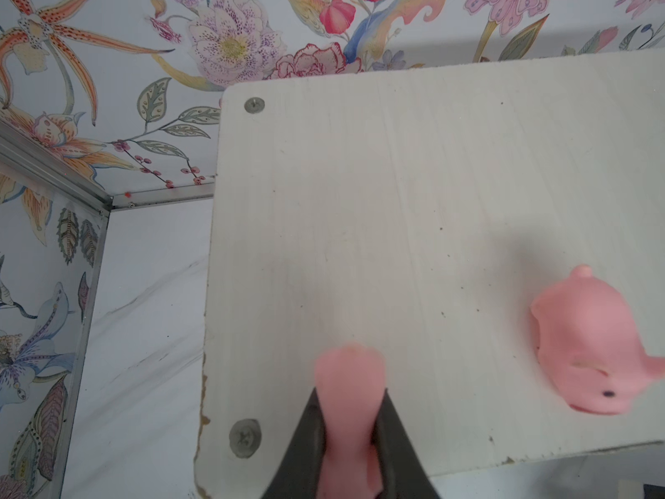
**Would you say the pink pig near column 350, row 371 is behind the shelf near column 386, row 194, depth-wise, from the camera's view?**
No.

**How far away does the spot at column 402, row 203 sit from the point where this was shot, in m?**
0.142 meters.

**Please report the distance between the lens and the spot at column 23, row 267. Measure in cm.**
45.5 centimeters.

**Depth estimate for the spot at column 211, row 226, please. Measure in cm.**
14.4 centimeters.

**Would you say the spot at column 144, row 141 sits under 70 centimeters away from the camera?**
Yes.

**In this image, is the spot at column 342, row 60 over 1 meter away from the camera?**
No.

